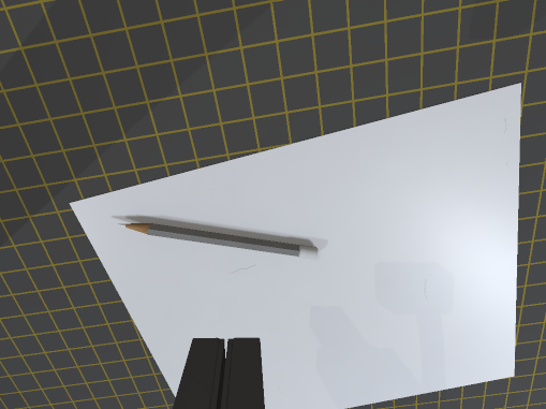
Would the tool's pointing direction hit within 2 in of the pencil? Yep.
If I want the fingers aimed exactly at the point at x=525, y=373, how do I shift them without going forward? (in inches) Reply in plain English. Slide 9.3 in right and 6.6 in down.
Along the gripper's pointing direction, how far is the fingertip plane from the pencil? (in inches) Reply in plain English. Still 4.5 in.
